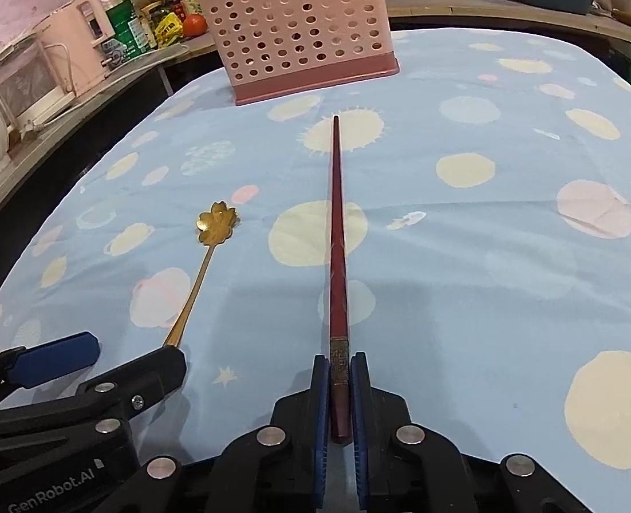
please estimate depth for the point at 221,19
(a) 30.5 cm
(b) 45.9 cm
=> (a) 30.5 cm
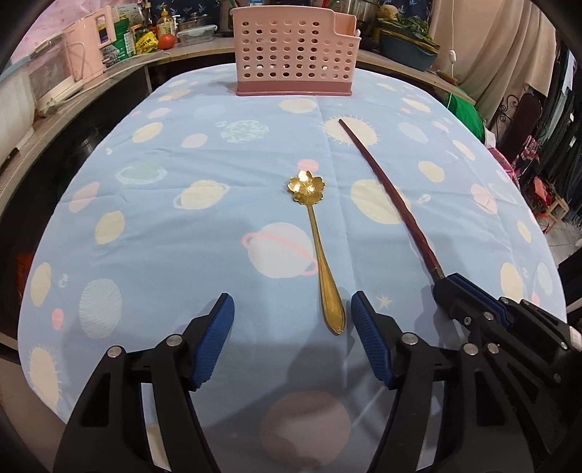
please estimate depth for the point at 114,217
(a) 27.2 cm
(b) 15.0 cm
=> (b) 15.0 cm
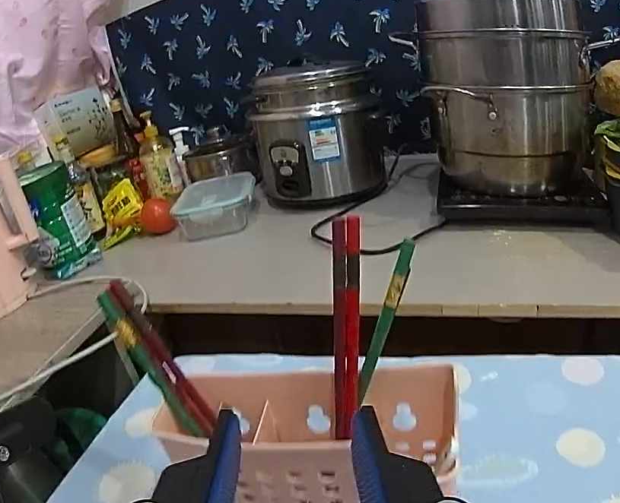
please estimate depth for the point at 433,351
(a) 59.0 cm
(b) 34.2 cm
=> (a) 59.0 cm
